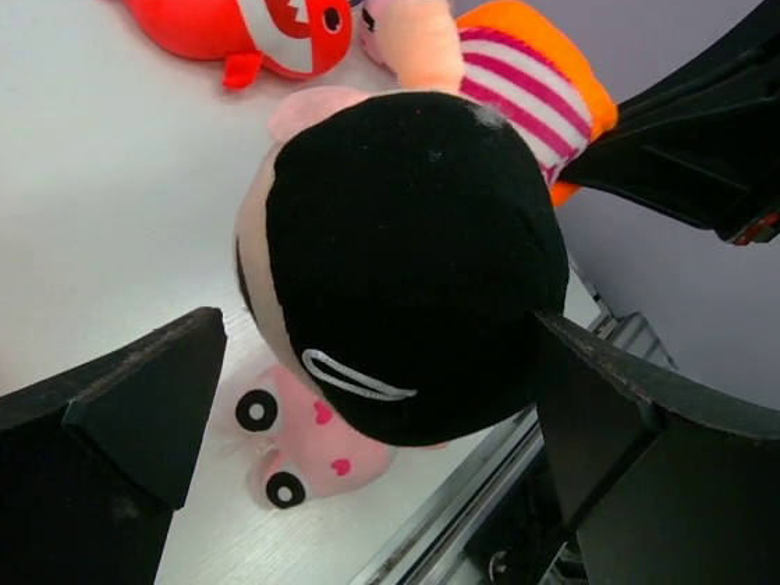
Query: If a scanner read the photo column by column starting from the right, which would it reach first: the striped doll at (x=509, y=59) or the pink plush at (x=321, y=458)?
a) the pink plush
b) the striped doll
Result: b)
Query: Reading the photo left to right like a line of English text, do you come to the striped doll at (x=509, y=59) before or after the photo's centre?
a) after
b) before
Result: a)
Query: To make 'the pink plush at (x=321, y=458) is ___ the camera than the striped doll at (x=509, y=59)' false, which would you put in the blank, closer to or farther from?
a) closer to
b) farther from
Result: a)
